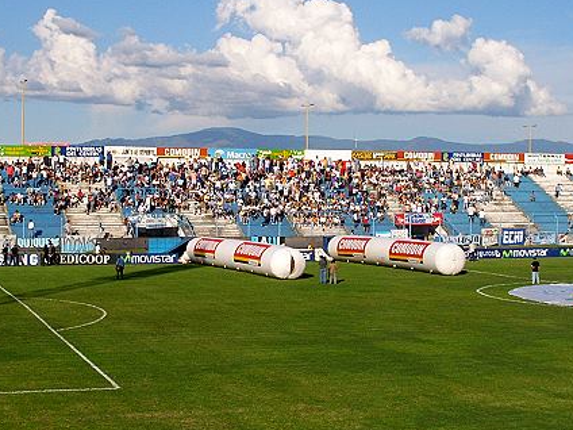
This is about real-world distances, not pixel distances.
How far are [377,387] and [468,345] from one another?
8482 millimetres

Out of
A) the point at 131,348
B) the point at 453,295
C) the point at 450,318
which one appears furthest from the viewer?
the point at 453,295

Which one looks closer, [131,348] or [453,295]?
[131,348]

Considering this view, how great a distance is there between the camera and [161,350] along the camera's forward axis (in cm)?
3301

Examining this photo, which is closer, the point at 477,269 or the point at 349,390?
the point at 349,390

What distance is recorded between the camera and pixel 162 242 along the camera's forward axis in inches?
2956

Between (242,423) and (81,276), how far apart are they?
1544 inches

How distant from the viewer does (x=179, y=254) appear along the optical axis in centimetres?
7127

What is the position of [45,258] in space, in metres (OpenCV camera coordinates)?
(-16.95, 3.09, 68.83)

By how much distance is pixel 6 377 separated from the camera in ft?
91.9

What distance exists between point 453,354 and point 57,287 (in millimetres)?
27465

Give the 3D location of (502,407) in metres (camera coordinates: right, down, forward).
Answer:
(5.43, 4.85, 25.14)

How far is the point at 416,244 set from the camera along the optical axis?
6417 cm

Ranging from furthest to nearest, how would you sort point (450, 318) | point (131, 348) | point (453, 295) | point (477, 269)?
point (477, 269), point (453, 295), point (450, 318), point (131, 348)

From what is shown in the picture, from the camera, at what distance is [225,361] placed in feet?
102

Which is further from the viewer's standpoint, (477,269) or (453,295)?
(477,269)

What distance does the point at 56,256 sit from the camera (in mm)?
68970

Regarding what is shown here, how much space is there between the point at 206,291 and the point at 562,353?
23230mm

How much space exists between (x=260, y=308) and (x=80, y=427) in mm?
22720

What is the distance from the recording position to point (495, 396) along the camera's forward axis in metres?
26.4

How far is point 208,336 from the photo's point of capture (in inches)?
1438

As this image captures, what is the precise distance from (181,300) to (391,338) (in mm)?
14670

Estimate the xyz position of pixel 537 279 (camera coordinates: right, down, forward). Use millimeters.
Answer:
(14727, 3765, 58403)
